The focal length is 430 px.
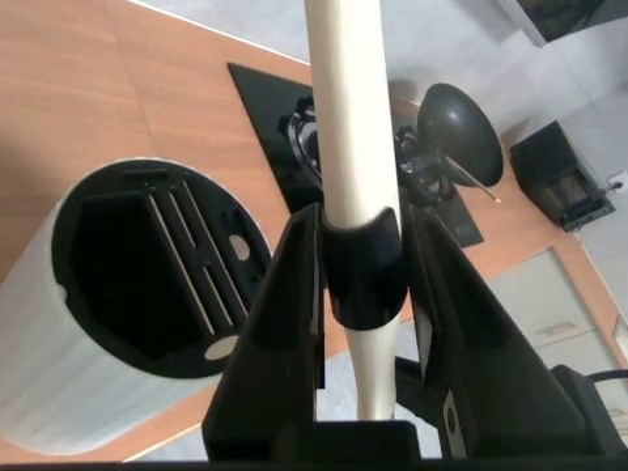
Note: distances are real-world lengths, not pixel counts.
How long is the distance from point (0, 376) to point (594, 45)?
1751 mm

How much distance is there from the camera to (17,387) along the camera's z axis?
10.57 inches

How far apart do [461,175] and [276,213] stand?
578 mm

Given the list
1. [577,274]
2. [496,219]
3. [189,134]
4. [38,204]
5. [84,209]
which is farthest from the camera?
[577,274]

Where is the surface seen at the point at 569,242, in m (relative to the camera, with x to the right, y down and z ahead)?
(1.240, 0.035, 1.979)

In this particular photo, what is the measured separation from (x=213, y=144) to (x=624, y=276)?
212.4cm

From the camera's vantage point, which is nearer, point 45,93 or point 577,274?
point 45,93

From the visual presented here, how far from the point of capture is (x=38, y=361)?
0.787 ft

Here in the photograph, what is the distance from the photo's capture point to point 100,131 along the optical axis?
0.51 metres

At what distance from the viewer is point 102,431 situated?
0.29 metres

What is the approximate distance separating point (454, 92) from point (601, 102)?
4.413 feet

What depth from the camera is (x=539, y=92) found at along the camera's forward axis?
62.12 inches

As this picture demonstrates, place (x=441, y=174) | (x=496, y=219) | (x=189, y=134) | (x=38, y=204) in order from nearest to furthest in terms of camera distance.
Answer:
(x=38, y=204), (x=189, y=134), (x=441, y=174), (x=496, y=219)

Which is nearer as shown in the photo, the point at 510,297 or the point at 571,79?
the point at 571,79

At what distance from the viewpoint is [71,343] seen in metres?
0.21

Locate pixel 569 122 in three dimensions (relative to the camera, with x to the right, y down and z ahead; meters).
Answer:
(1.268, -0.560, 2.029)

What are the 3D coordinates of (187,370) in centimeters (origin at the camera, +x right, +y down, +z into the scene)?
(-6.7, 7.2, 22.7)

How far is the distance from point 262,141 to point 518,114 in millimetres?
1420

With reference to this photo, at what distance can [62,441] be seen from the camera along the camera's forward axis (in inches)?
11.96

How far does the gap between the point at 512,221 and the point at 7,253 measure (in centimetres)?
144.6

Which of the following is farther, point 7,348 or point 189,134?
point 189,134

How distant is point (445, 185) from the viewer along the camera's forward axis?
3.533 feet

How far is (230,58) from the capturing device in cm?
76.5
